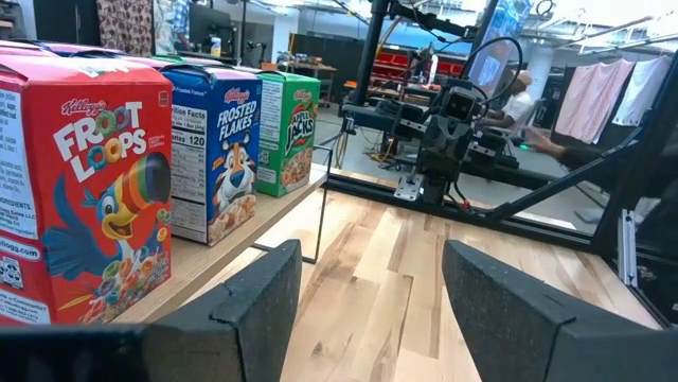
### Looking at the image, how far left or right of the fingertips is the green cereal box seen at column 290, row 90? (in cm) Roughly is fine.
6 centimeters left

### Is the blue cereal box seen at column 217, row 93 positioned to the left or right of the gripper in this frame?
left

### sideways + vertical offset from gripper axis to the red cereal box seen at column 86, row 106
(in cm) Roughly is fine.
11 centimeters left, then 4 centimeters up

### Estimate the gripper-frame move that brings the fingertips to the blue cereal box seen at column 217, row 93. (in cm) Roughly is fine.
9 centimeters left, then 4 centimeters up, then 13 centimeters forward

